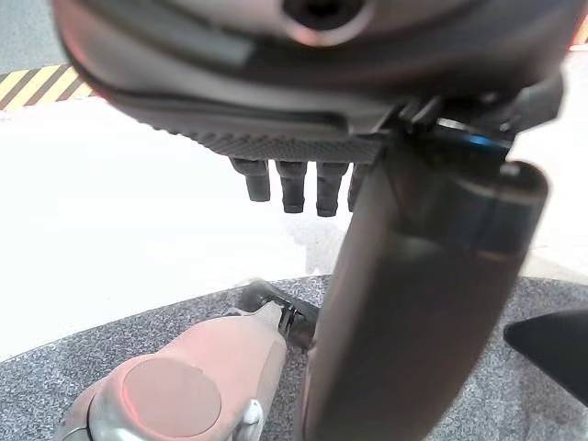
Of pixel (x=336, y=406) and pixel (x=179, y=163), the camera is farther from pixel (x=179, y=163).
Between pixel (x=90, y=424) and pixel (x=36, y=339), the one closer to the camera is pixel (x=90, y=424).
Relative to the camera, pixel (x=167, y=277) sits at a depth of 19.8 in.
In this image, the depth of pixel (x=256, y=153) is roughly 3.2 in.
Along the camera's viewing axis, pixel (x=103, y=274) is 19.5 in out.
The distance of pixel (x=179, y=163) from pixel (x=167, y=277) is about 8.4 in.
